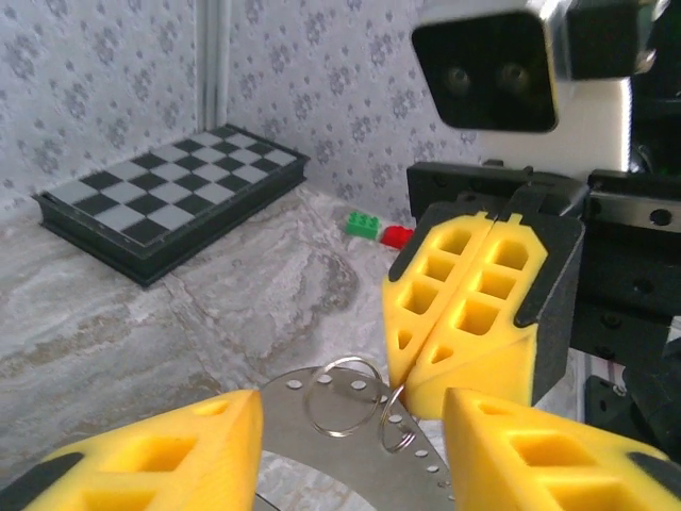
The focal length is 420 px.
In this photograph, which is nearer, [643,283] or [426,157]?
[643,283]

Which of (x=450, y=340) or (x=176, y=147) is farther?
(x=176, y=147)

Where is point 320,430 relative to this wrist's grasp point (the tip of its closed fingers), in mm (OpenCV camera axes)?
(-9, 16, 28)

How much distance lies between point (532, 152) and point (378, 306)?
15.48 inches

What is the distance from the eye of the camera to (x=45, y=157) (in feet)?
1.866

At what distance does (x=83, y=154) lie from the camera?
2.037 ft

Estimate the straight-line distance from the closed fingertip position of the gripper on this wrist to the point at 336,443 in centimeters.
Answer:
3.7

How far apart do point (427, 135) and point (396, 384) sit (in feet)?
2.011

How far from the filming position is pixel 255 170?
64.6 centimetres

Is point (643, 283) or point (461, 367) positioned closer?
point (461, 367)

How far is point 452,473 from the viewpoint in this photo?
0.089 metres

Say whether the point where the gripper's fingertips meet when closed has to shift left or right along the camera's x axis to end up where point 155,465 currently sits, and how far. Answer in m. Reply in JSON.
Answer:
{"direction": "left", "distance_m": 0.035}

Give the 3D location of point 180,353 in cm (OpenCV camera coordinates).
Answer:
(-16.6, 9.8, 41.8)

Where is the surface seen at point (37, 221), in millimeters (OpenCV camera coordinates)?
(-385, -43, 517)

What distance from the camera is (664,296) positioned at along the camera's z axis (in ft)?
0.451

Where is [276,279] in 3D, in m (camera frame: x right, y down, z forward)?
(-0.088, 0.029, 0.529)

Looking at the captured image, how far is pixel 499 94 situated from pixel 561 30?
0.078 feet

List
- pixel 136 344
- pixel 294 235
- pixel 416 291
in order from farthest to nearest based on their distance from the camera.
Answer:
pixel 294 235 > pixel 136 344 > pixel 416 291

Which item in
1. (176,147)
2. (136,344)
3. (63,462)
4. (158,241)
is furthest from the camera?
(176,147)

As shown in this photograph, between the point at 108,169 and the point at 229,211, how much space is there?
0.176m

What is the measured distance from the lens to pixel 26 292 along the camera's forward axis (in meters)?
0.434

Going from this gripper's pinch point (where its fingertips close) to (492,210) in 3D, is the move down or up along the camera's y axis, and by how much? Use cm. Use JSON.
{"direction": "up", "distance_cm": 5.1}

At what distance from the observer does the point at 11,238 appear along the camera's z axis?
19.14 inches

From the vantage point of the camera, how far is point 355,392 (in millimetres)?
120

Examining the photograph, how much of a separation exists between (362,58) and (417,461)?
25.54 inches

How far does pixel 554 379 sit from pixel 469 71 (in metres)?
0.103

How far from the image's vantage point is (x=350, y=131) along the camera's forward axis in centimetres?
72.8
